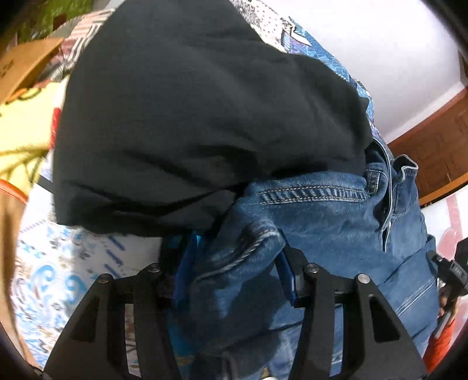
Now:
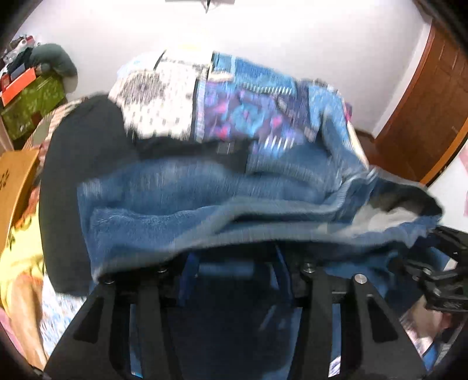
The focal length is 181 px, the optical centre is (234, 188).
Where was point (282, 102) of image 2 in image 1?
hidden
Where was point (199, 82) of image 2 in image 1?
[285, 34]
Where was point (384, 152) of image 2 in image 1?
hidden
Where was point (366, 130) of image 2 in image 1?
hidden
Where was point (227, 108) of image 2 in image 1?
hidden
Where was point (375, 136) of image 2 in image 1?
hidden
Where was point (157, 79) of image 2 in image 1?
[254, 11]
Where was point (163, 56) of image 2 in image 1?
out of view
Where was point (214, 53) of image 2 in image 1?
[290, 17]
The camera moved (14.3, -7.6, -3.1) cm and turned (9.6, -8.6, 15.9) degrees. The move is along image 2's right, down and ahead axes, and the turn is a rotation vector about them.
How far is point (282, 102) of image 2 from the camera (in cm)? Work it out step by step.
Same point in image 1: hidden, so can't triangulate
Estimated depth: about 39.5 cm
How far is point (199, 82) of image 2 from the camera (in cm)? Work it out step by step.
Same point in image 1: (285, 34)
Lens distortion: too large to triangulate
Estimated depth: about 34.2 cm
